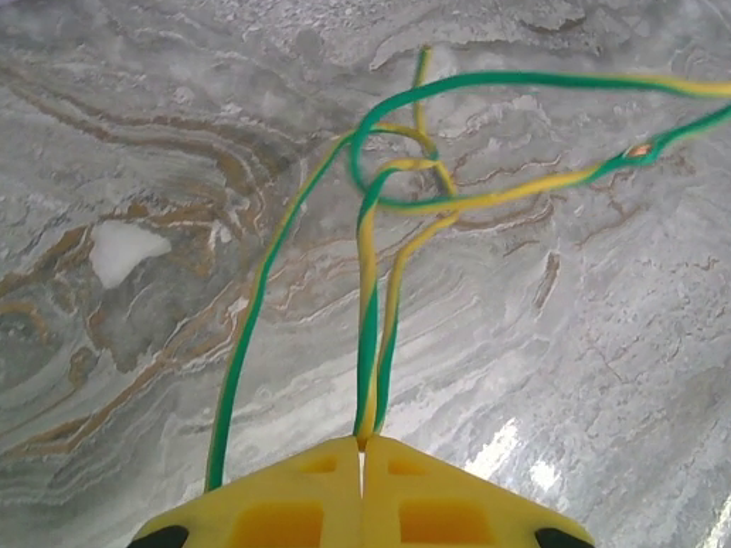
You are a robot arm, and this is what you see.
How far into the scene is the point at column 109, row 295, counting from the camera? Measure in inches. 6.0
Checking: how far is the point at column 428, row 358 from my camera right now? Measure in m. 0.185
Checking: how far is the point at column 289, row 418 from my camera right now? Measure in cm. 16.4
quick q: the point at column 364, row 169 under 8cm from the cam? no
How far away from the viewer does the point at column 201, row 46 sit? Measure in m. 0.180
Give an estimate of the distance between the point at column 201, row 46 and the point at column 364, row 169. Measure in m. 0.067
